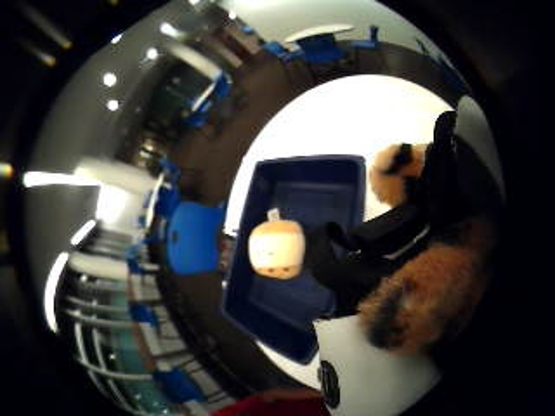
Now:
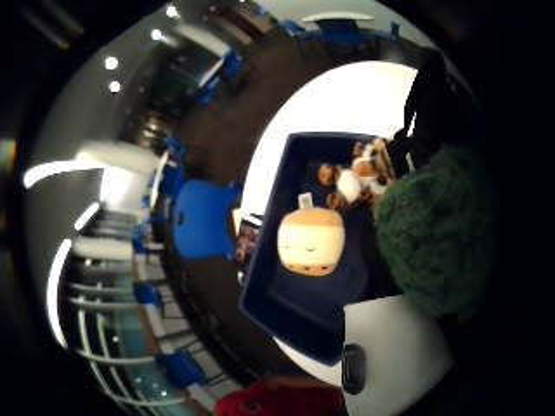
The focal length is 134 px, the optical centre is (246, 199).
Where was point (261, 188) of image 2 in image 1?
[240, 207]
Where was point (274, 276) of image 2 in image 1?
[253, 284]
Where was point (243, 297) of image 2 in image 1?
[224, 301]
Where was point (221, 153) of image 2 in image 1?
[214, 175]
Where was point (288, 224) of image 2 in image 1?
[257, 234]
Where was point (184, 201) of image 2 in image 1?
[178, 221]
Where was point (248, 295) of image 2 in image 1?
[229, 299]
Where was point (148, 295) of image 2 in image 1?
[144, 314]
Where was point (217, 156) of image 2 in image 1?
[210, 178]
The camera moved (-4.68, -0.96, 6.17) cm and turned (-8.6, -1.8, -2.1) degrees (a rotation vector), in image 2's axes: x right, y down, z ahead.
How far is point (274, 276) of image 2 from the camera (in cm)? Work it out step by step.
In image 1: (253, 284)
Lens distortion: too large to triangulate
Depth by eye ~ 30.5 cm
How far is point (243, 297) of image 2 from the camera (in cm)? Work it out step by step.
In image 1: (224, 301)
Lens distortion: too large to triangulate
Depth by eye ~ 25.9 cm
